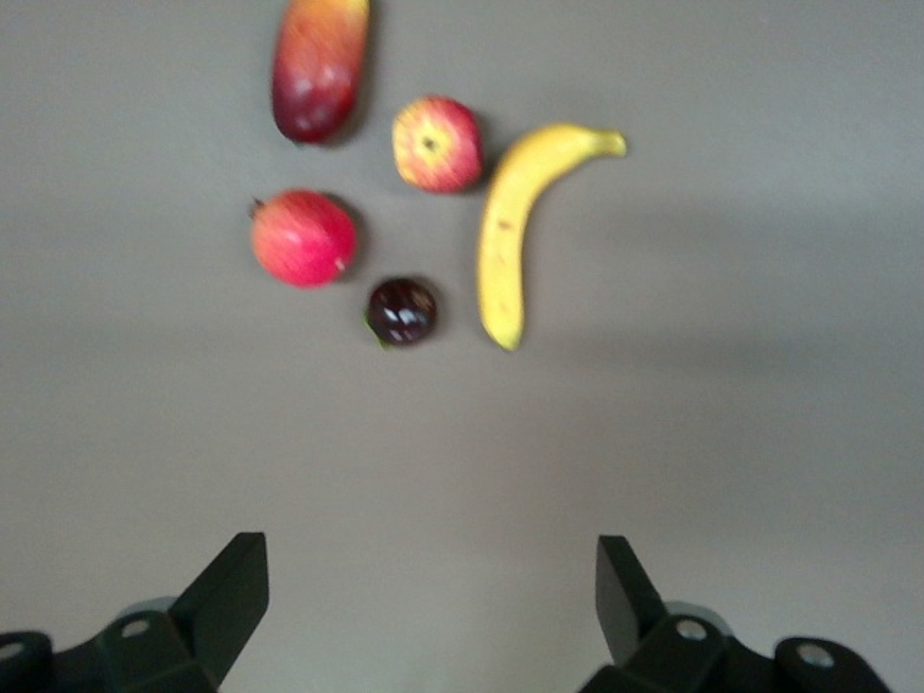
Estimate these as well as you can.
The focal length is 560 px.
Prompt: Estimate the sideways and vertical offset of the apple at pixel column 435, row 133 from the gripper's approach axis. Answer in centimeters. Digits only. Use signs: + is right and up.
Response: [-1.2, +19.7]

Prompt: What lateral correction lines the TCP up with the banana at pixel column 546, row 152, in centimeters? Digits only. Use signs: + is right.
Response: +7.0

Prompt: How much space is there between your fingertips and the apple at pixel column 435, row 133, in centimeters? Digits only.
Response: 32.0

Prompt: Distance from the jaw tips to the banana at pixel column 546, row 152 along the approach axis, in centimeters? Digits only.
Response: 27.4

